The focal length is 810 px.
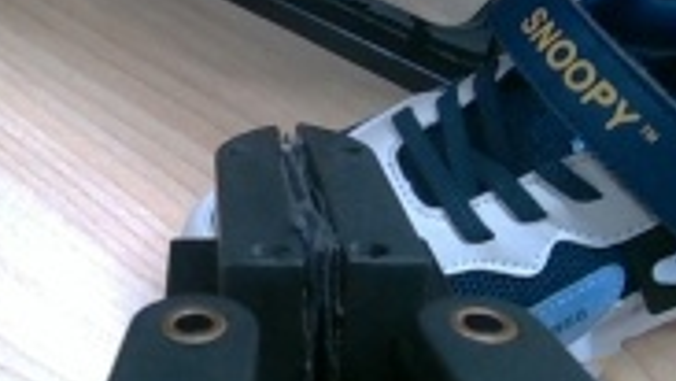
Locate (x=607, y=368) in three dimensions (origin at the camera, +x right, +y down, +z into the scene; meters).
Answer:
(0.078, 0.052, 0.255)

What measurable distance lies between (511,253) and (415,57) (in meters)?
0.127

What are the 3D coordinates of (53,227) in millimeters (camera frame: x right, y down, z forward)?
(-97, 13, 265)

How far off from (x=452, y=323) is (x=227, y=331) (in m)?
0.020

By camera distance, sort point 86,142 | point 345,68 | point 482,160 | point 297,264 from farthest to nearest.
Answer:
point 345,68, point 86,142, point 482,160, point 297,264

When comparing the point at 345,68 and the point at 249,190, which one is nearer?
the point at 249,190

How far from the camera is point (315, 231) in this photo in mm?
87

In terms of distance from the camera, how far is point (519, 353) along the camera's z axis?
0.232ft

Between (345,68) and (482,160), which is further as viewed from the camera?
(345,68)

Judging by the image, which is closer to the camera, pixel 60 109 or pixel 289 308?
pixel 289 308

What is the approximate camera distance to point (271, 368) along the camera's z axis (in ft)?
0.262

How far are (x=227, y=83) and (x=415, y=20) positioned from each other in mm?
81

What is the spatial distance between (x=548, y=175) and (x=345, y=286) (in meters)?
0.142

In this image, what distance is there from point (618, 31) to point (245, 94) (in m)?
0.139

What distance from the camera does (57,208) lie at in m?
0.269

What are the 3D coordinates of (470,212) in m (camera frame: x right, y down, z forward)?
(0.033, 0.005, 0.211)

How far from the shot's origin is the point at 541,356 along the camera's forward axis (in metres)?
0.070

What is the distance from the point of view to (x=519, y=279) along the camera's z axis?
0.687ft

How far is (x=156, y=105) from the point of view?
0.304 metres

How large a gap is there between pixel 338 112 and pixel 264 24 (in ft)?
0.196

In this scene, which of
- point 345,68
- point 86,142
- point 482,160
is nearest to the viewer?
point 482,160

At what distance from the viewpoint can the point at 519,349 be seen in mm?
71

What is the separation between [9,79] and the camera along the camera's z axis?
306mm
